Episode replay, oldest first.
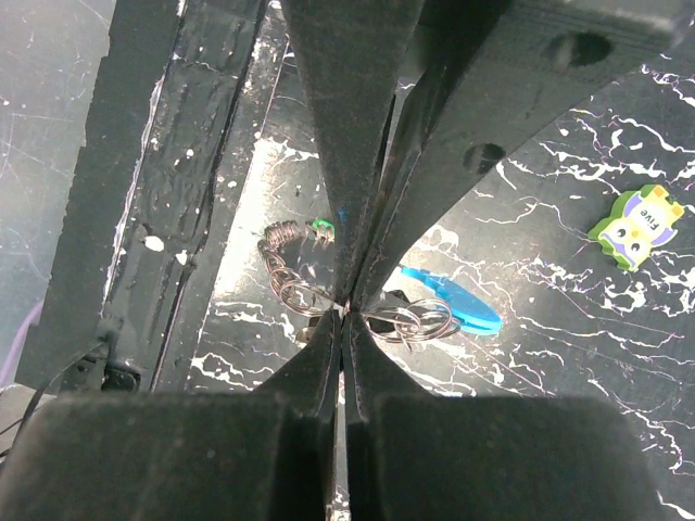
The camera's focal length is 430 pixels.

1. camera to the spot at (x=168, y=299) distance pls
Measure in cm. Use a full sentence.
Looking through the camera, the spot at (x=168, y=299) is about 40.9 centimetres away.
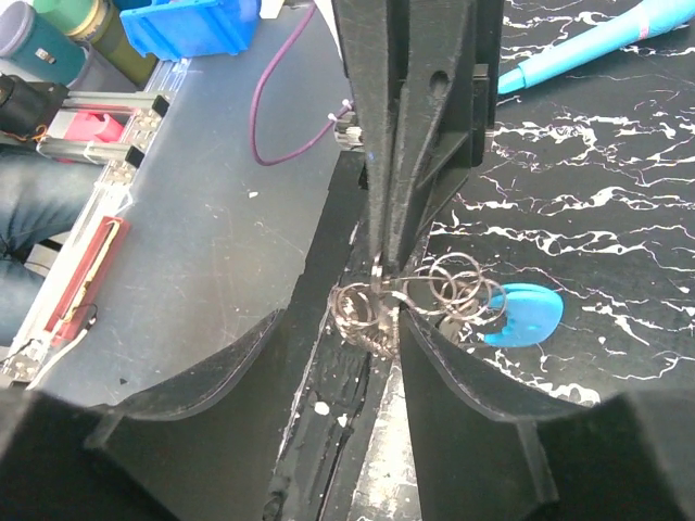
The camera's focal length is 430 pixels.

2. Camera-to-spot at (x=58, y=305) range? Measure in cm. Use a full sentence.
The spot at (x=58, y=305) lies at roughly 64.3 centimetres from the camera.
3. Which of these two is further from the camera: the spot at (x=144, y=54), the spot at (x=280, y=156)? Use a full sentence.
In this photo, of the spot at (x=144, y=54) and the spot at (x=280, y=156), the more distant one is the spot at (x=144, y=54).
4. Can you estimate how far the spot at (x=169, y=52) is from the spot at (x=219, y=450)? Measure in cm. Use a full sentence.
The spot at (x=169, y=52) lies at a distance from the spot at (x=219, y=450) of about 90.8 centimetres.
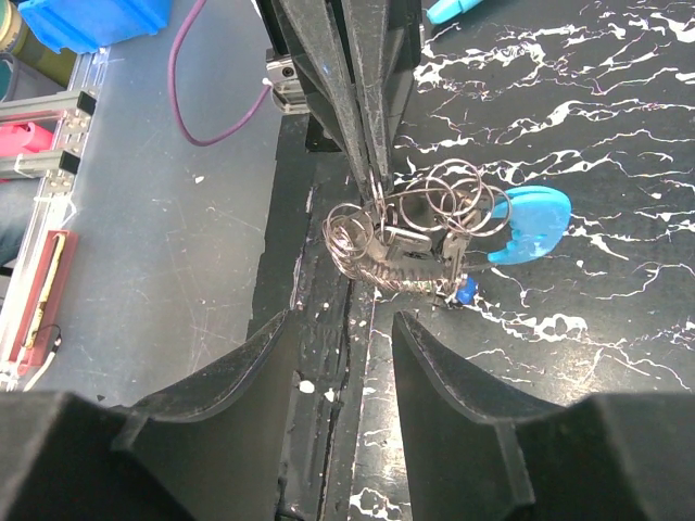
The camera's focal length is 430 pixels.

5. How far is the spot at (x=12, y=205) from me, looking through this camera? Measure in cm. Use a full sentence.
The spot at (x=12, y=205) appears at a camera distance of 75.7 centimetres.
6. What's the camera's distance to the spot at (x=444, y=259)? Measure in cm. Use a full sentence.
The distance between the camera and the spot at (x=444, y=259) comes out to 18.5 centimetres.
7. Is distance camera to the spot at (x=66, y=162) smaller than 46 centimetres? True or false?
False.
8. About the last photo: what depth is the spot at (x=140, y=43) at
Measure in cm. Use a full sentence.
From where the picture was taken, the spot at (x=140, y=43) is about 71.3 centimetres away.
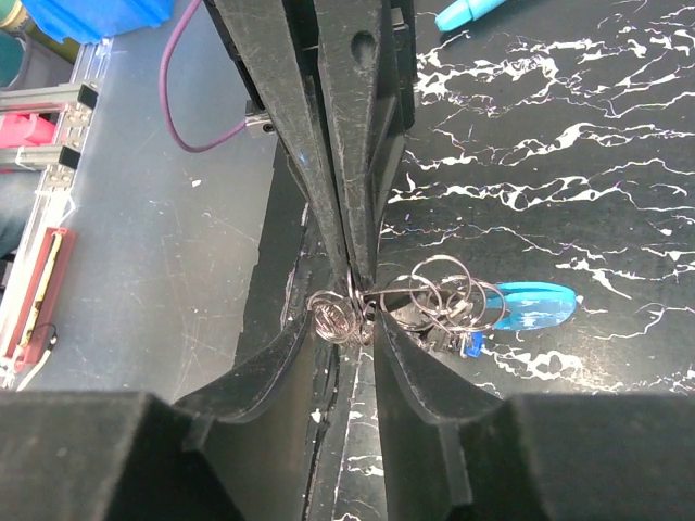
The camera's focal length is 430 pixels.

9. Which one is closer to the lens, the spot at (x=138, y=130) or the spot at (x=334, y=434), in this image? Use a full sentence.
Out of the spot at (x=138, y=130) and the spot at (x=334, y=434), closest to the camera is the spot at (x=334, y=434).
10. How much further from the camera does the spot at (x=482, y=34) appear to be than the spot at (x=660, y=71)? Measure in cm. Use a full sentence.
The depth offset of the spot at (x=482, y=34) relative to the spot at (x=660, y=71) is 7.5 centimetres.
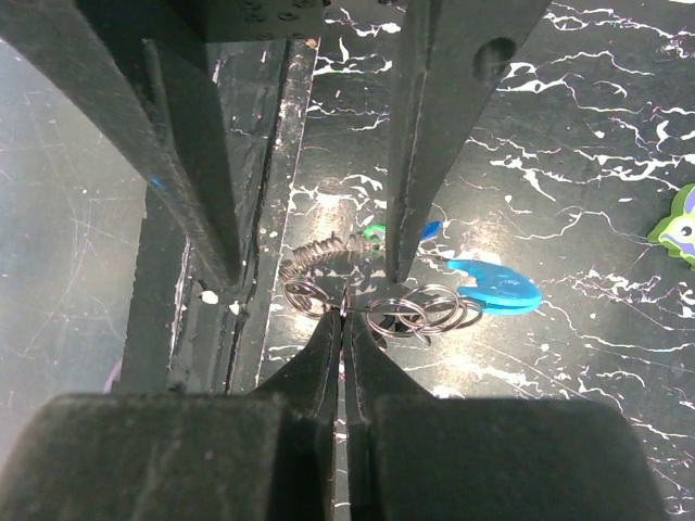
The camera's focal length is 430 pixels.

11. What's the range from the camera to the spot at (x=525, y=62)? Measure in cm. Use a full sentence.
Along the camera's viewing axis, the spot at (x=525, y=62) is 36.4 centimetres out.
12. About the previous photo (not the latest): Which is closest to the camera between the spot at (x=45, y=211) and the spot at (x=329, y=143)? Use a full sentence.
Comparing how far the spot at (x=45, y=211) and the spot at (x=329, y=143) are from the camera, the nearer is the spot at (x=329, y=143).
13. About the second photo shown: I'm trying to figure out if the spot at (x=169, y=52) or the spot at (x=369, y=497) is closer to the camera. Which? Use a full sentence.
Between the spot at (x=169, y=52) and the spot at (x=369, y=497), the one more in the foreground is the spot at (x=369, y=497).
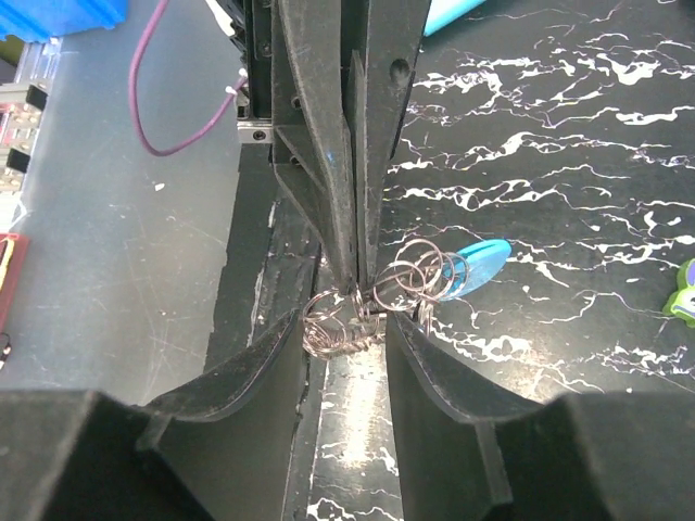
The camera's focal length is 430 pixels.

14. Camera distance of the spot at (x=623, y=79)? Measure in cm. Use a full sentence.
Along the camera's viewing axis, the spot at (x=623, y=79) is 44.2 centimetres out.
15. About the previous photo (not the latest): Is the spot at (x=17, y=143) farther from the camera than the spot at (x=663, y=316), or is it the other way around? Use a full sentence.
Of the spot at (x=17, y=143) and the spot at (x=663, y=316), the camera is farther from the spot at (x=17, y=143).
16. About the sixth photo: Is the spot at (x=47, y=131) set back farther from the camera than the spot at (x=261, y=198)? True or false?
True.
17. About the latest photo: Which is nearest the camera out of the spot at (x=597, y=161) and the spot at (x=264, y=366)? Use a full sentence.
Between the spot at (x=597, y=161) and the spot at (x=264, y=366), the one closer to the camera is the spot at (x=264, y=366).
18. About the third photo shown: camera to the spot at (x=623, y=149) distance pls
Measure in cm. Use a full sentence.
The range from the camera to the spot at (x=623, y=149) is 40.5 centimetres.
